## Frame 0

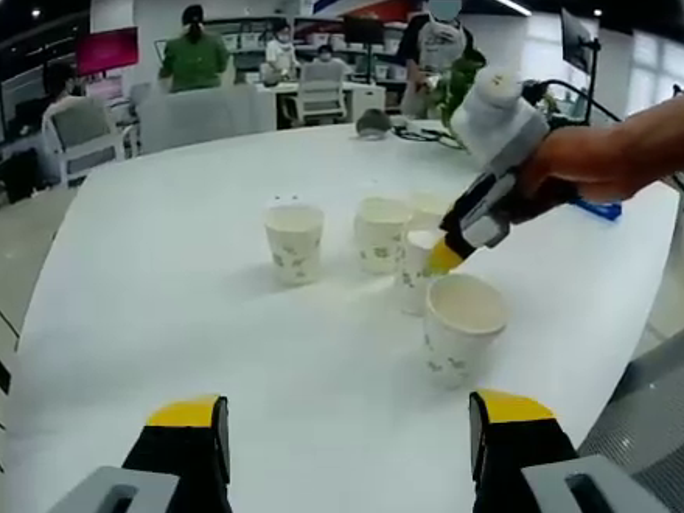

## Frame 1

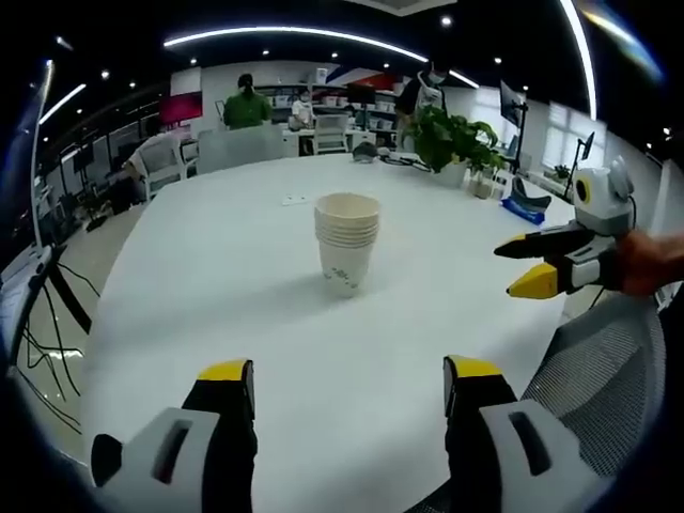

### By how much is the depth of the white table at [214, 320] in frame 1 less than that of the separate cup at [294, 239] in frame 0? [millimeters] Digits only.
125

